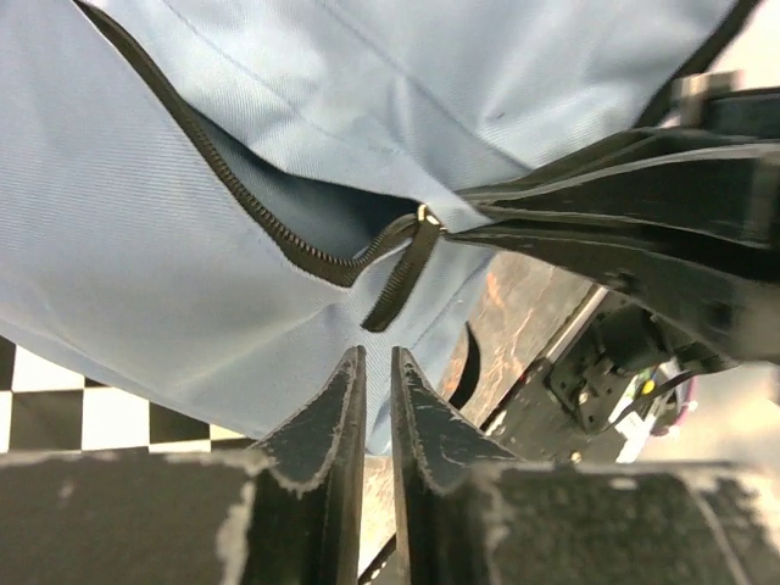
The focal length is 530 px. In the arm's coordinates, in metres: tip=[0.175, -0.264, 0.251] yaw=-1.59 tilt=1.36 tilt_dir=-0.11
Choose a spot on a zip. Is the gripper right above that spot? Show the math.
Zip: pixel (418, 228)
Going straight down, the gripper lands at: (235, 467)
Offset right in the image ≈ 0.016 m
Offset up in the image ≈ 0.050 m
Image right, in the arm's axes = (cos(yaw), sin(yaw)) = (cos(-1.59), sin(-1.59)) = (-0.019, -1.000)
Image up, in the arm's axes = (-sin(yaw), cos(yaw)) = (1.000, -0.019)
Move = offset right · image right + offset up · image up = 0.016 · (-0.019, -1.000) + 0.050 · (1.000, -0.019) = (0.050, -0.017) m
Target = tip + move = (0.175, -0.264) + (0.050, -0.017) = (0.225, -0.281) m
Length of the move = √(0.050² + (-0.017)²) = 0.053 m
Lined up (within 0.02 m)? 0.053 ≥ 0.02, so no
